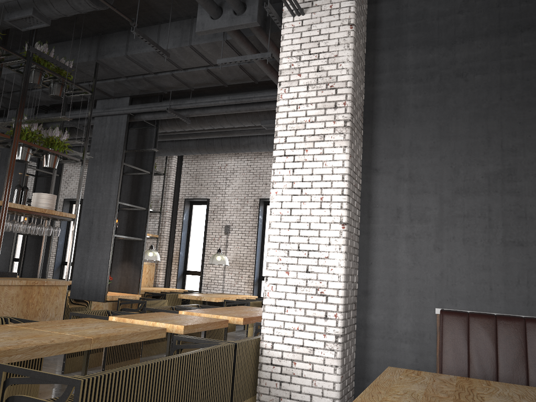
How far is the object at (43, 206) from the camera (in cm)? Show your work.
Endpoints: (31, 206), (55, 206)
True size ≈ 35.0 cm
Size in pixels = 55 − 31 = 24 px
Focal length ≈ 460 px
Distance = focal length × true size / size in pixels = 460 × 35.0 / 24 = 670.8 cm
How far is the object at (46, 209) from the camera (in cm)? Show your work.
Endpoints: (37, 208), (53, 208)
True size ≈ 23.5 cm
Size in pixels = 53 − 37 = 16 px
Distance = focal length × true size / size in pixels = 460 × 23.5 / 16 = 675.6 cm
